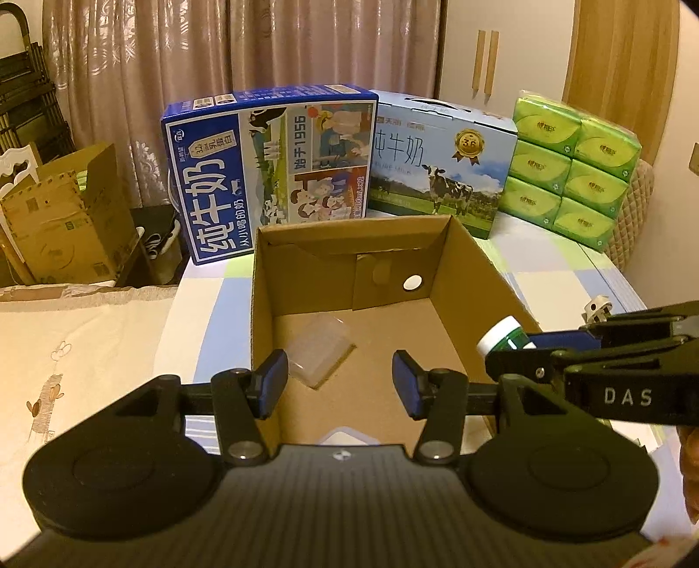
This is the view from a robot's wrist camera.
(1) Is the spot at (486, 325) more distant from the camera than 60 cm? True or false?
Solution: False
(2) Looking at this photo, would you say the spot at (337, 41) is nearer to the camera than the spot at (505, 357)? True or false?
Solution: False
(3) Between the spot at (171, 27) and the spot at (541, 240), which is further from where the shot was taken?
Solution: It's the spot at (171, 27).
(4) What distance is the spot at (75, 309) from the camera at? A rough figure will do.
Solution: Depth: 71 cm.
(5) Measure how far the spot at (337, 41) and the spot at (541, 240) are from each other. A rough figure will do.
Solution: The distance is about 110 cm.
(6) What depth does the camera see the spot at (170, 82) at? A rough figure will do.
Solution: I'd estimate 108 cm.
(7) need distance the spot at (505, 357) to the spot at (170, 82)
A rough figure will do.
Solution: About 152 cm apart.
